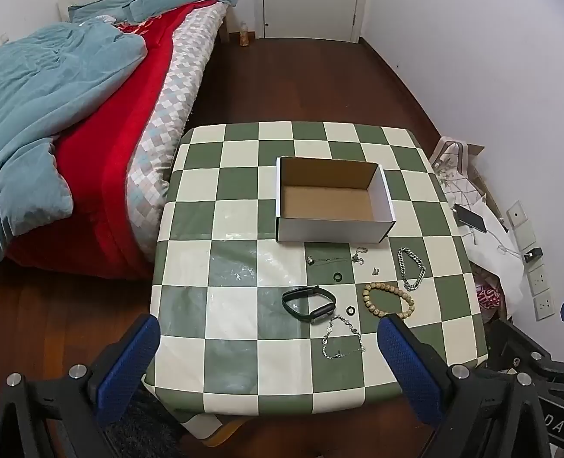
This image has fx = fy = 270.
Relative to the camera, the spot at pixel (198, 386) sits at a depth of 31.0 centimeters.
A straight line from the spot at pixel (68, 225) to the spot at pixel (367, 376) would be 66.6 centimeters long.
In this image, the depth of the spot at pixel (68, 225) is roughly 46.1 centimeters.
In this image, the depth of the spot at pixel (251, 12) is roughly 167.3 centimeters.
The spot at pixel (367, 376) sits 32.7 centimeters from the camera.
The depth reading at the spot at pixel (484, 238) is 73.1 centimeters.
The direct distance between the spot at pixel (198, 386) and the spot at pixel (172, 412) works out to 7.0 centimeters.
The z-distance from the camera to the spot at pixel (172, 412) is 29.8 centimeters.
